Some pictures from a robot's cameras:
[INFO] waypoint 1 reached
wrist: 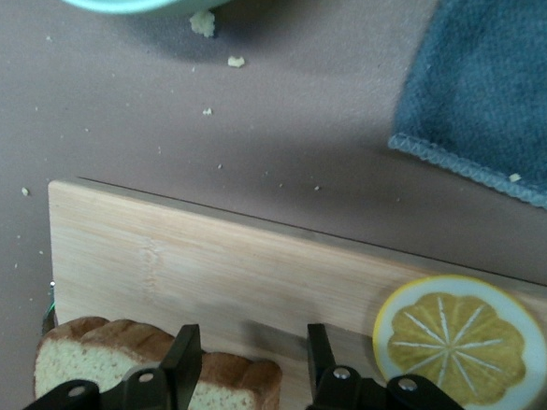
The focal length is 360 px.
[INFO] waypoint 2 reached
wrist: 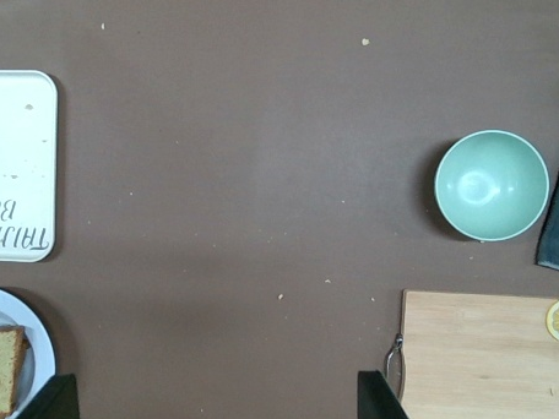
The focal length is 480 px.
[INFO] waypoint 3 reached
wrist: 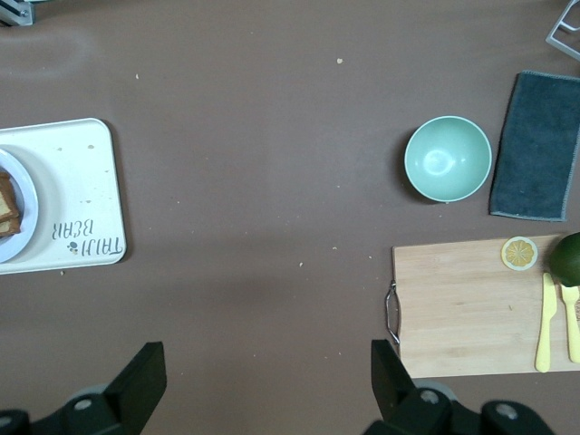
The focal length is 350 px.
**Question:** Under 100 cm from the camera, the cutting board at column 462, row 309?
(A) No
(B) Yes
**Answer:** (B) Yes

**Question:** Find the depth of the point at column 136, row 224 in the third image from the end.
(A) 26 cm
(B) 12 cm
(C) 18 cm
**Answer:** (C) 18 cm

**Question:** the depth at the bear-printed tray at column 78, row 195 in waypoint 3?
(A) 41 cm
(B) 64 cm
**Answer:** (B) 64 cm

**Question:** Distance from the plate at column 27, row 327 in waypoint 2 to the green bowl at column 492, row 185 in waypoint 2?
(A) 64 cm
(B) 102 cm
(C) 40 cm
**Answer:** (A) 64 cm

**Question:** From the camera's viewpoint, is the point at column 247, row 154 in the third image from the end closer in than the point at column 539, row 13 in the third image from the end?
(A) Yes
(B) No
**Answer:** (B) No

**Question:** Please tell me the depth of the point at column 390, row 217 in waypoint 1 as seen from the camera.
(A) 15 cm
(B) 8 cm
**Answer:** (A) 15 cm

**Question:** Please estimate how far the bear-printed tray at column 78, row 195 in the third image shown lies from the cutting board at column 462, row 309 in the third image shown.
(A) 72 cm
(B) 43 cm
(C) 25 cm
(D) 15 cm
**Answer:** (A) 72 cm

